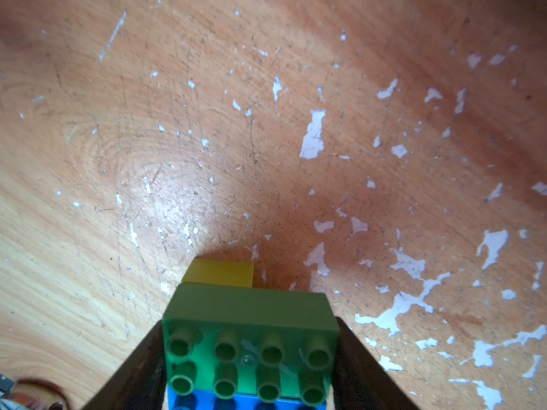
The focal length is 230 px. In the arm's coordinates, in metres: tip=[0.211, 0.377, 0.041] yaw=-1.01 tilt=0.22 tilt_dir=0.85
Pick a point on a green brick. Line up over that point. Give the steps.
Green brick: pixel (265, 335)
Where the gripper would land: (252, 331)
Offset right in the picture ≈ 0.005 m
Offset up in the picture ≈ 0.011 m
Picture right, in the arm's axes = (cos(yaw), sin(yaw)) = (cos(-1.01), sin(-1.01)) = (0.532, -0.847)
Picture up, in the arm's axes = (-sin(yaw), cos(yaw)) = (0.847, 0.532)
Move = offset right × picture right + offset up × picture up = 0.005 × (0.532, -0.847) + 0.011 × (0.847, 0.532) = (0.012, 0.002) m
New position = tip + move = (0.211, 0.377) + (0.012, 0.002) = (0.223, 0.379) m
Distance to move = √(0.012² + 0.002²) = 0.012 m
Lined up already (within 0.02 m)? 0.012 < 0.02, so yes
